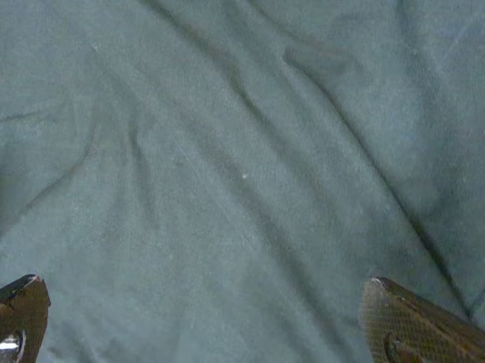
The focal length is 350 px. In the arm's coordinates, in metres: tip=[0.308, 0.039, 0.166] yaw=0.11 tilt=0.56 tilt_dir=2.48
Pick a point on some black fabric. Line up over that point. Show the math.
Black fabric: at (234, 140)
Where the gripper would land: (303, 204)
Error right in the picture ≈ -0.054 m
Error up in the picture ≈ 0.045 m
Picture right, in the arm's axes = (cos(yaw), sin(yaw)) = (cos(0.11), sin(0.11)) = (0.994, 0.110)
Picture up, in the arm's axes = (-sin(yaw), cos(yaw)) = (-0.110, 0.994)
Move = error right * picture right + error up * picture up = -0.054 * (0.994, 0.110) + 0.045 * (-0.110, 0.994) = (-0.059, 0.039) m
Target = tip + move = (0.308, 0.039) + (-0.059, 0.039) = (0.249, 0.078) m
Length of the move = sqrt((-0.059)^2 + 0.039^2) = 0.071 m
Already lined up (within 0.02 m)? 0.071 >= 0.02, so no
